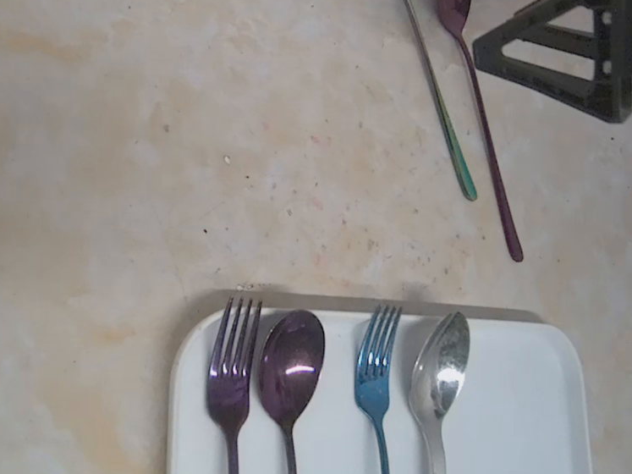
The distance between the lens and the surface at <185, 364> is 260 millimeters.
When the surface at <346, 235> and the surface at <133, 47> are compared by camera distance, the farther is the surface at <346, 235>.
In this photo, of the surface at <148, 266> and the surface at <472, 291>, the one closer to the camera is the surface at <148, 266>.
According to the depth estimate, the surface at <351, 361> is 324 millimeters from the camera.
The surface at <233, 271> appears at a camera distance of 290 millimeters.
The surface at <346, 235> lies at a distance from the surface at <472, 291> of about 108 millimeters.
